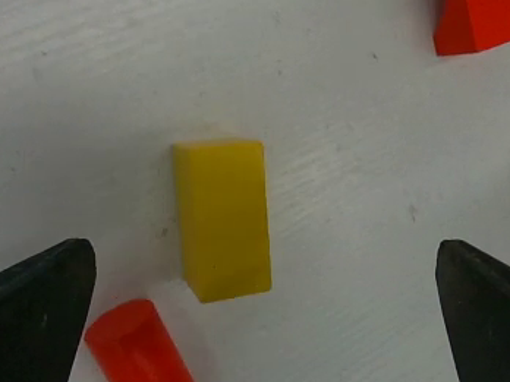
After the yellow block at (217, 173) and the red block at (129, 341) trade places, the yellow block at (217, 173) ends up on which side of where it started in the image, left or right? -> left
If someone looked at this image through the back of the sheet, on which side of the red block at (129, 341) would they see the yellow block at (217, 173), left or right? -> left
